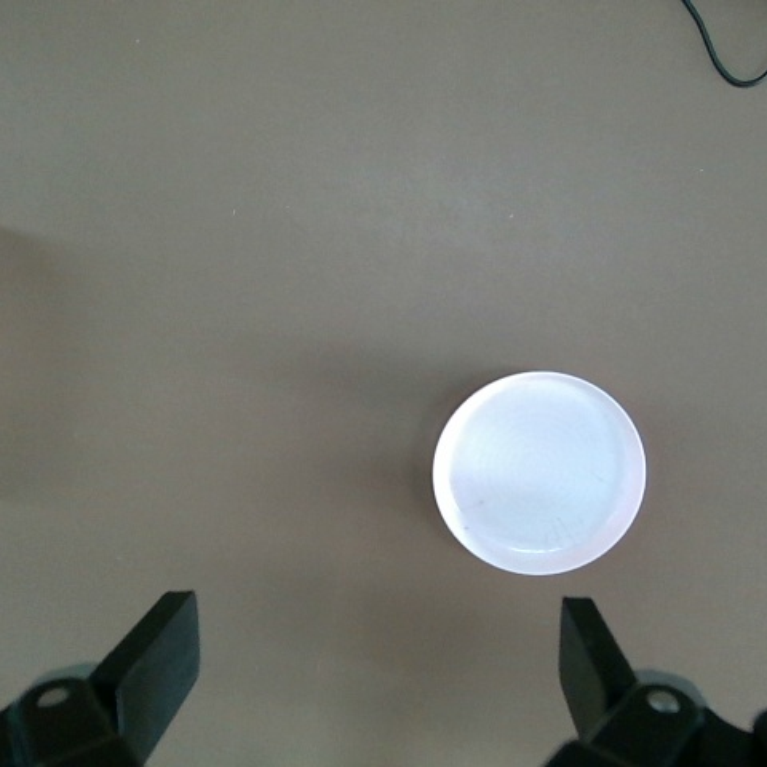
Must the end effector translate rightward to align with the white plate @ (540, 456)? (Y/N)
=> Y.
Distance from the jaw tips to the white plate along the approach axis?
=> 38.5 cm.
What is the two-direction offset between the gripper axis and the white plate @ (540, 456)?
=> 11.7 cm right, 4.8 cm down.
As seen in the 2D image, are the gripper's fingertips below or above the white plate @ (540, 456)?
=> Below.
